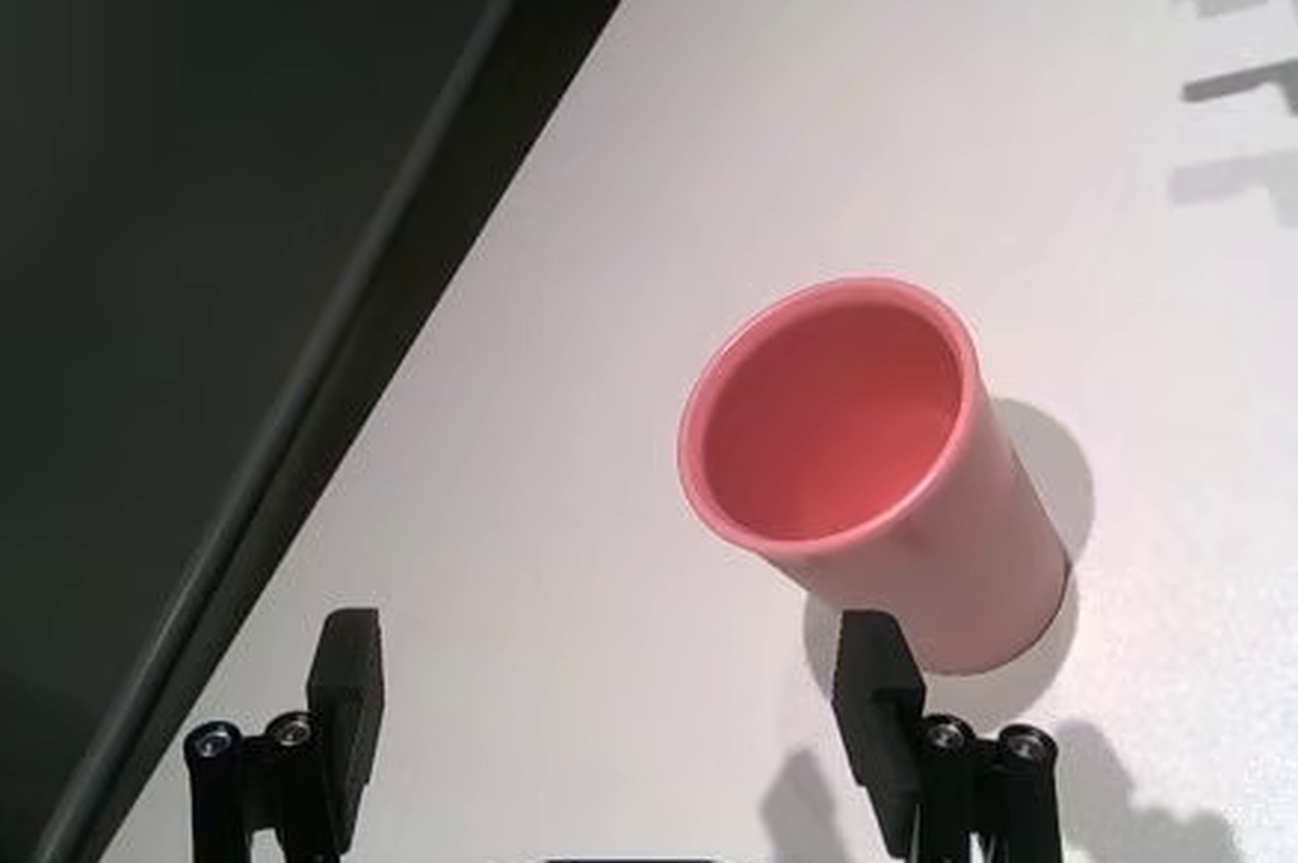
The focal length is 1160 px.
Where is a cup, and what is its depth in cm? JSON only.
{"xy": [844, 447], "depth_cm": 28.2}
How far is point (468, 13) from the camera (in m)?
1.187
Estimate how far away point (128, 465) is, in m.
0.885
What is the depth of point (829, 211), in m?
0.402
